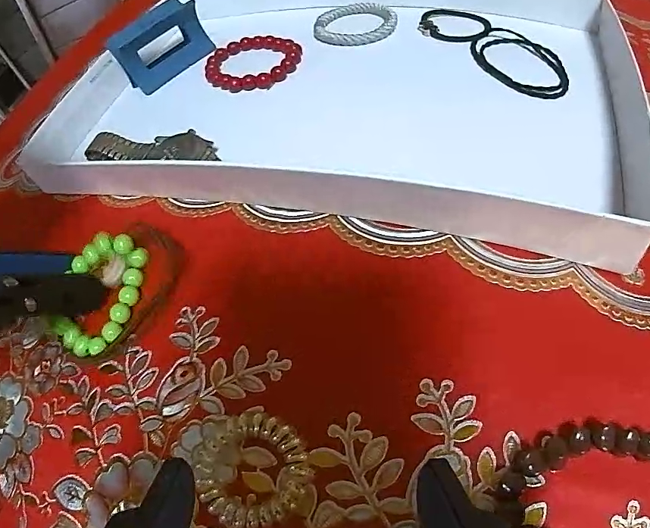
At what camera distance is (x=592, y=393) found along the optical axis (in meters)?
0.140

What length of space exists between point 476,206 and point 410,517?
10.9 centimetres

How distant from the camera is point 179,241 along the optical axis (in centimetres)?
21.6

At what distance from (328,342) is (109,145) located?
181mm

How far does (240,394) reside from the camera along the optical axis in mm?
166

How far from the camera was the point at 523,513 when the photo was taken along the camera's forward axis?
12.3cm

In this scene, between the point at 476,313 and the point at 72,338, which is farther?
the point at 72,338

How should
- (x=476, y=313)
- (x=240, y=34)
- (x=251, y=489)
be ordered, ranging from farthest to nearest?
(x=240, y=34)
(x=476, y=313)
(x=251, y=489)

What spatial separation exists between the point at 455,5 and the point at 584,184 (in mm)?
178

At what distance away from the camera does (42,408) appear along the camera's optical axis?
0.182 metres

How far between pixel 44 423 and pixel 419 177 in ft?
0.669

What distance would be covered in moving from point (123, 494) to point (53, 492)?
0.040 metres

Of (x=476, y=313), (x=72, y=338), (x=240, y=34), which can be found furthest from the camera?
(x=240, y=34)

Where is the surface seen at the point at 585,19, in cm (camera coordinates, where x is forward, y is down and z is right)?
(25.1, -17.5, 17.5)

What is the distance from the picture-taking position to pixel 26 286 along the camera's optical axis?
163 millimetres

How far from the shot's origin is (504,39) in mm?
254

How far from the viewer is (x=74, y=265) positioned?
7.97 inches

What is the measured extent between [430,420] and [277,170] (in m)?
0.109

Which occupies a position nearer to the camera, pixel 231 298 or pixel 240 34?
pixel 231 298

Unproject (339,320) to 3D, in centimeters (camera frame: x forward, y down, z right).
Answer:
(17.5, 2.1, 0.5)

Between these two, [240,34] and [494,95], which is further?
[240,34]

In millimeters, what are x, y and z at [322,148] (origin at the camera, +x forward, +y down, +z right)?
(227, -58, -1)

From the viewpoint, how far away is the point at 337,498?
5.45 inches
